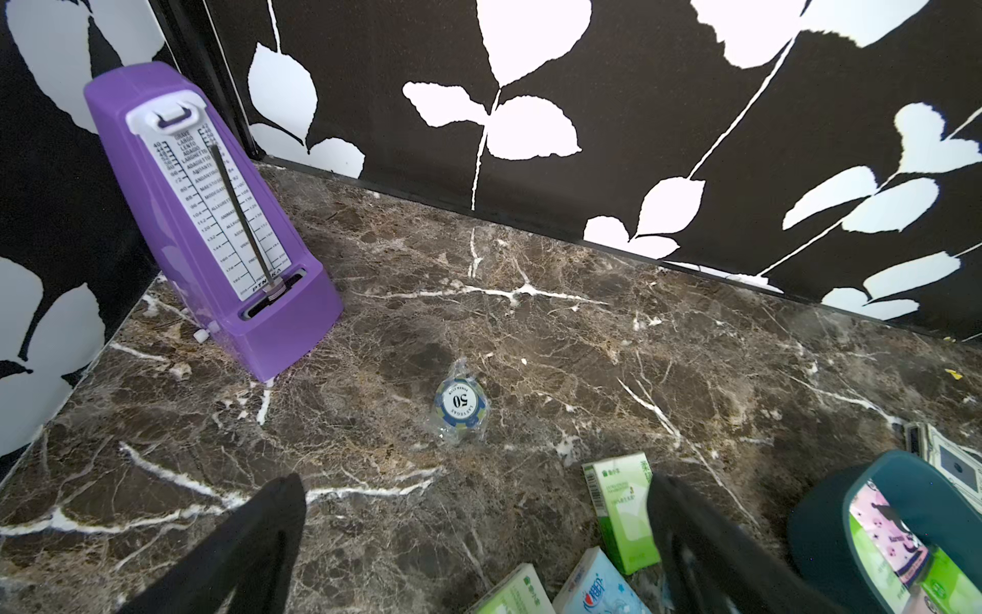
Determine the left-right offset of the green pack at pixel x=619, y=478 from the fingertips. (in centimetres)
Answer: Right by 11.3 cm
Does the TCP fall short of the green pack at pixel x=619, y=478 after 20 cm along its heading? Write 1 for yes and 0 for no.
Answer: 0
